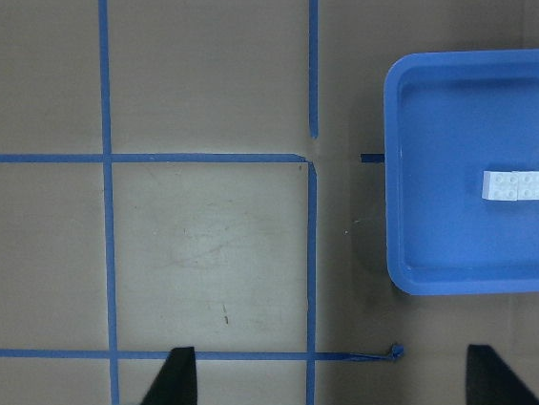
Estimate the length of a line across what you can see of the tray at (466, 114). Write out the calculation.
True span ~ 26.5 cm
Edges: (492, 50), (496, 291)
Span in the image = sqrt((496 - 492)**2 + (291 - 50)**2) = 241 px
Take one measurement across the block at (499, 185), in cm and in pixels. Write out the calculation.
True span ~ 3.1 cm
Edges: (499, 172), (499, 200)
Span in the image = 200 - 172 = 28 px
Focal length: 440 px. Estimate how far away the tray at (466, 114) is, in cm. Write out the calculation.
Depth = focal length * true span / span in the image = 440 * 26.5 / 241 = 48.4 cm
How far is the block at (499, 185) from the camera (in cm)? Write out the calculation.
Depth = focal length * true span / span in the image = 440 * 3.1 / 28 = 48.7 cm
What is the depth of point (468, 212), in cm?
52.0
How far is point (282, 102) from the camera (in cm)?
51.1
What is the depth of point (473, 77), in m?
0.50
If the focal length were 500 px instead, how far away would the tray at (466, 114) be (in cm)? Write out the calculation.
Depth = focal length * true span / span in the image = 500 * 26.5 / 241 = 55.0 cm
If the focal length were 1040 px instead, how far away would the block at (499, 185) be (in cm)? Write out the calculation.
Depth = focal length * true span / span in the image = 1040 * 3.1 / 28 = 115.1 cm
